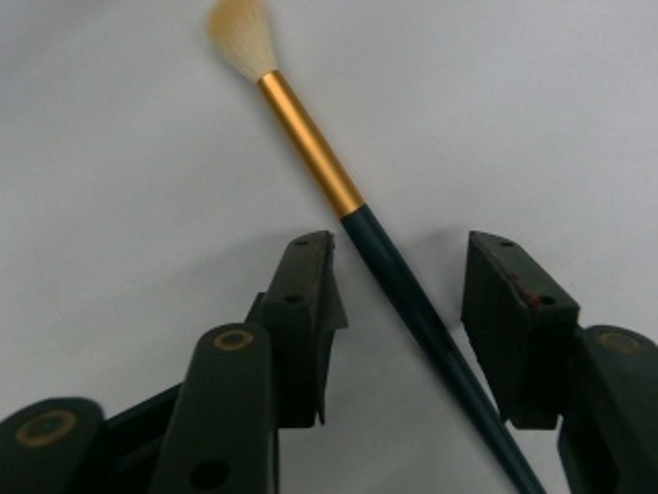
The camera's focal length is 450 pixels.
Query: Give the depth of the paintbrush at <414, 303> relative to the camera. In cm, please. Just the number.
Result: 10.2
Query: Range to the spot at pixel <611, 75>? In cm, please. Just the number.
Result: 10.0
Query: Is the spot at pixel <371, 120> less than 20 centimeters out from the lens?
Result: yes
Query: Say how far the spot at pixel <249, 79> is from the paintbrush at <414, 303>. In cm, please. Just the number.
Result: 6.2
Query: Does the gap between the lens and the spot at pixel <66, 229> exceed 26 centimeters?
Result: no
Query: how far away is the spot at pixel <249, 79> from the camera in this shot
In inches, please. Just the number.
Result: 3.9
